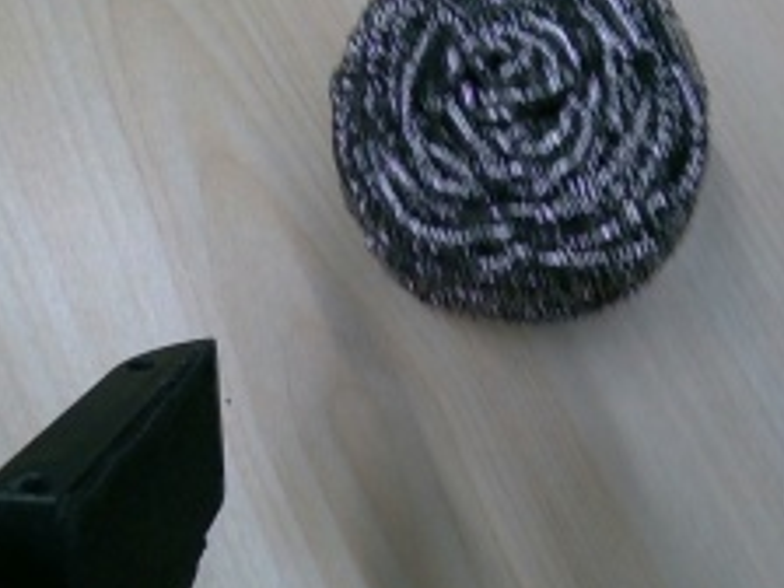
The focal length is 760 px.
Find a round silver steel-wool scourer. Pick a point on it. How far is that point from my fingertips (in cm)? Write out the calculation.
Where the fingertips would meet: pixel (493, 369), depth ≈ 11.2 cm
Round silver steel-wool scourer: pixel (519, 89), depth ≈ 10.7 cm
Ahead = object depth - fingertip depth = 10.7 - 11.2 = -0.5 cm
Right of the fingertips ≈ 0.3 cm
Down from the fingertips ≈ -4.0 cm
Distance = √(ahead² + right² + down²) = √((-0.5)² + 0.3² + (-4.0)²) = 4.0 cm
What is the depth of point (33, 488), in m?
0.063
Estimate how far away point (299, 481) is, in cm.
13.8
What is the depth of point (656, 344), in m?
0.141
